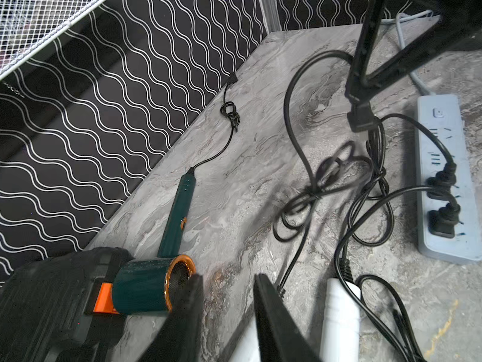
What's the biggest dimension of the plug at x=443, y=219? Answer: 3.3 cm
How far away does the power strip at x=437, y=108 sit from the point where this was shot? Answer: 29.3 cm
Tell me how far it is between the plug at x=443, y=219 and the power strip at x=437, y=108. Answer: 17.4 cm
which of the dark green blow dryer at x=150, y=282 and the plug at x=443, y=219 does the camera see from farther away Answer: the dark green blow dryer
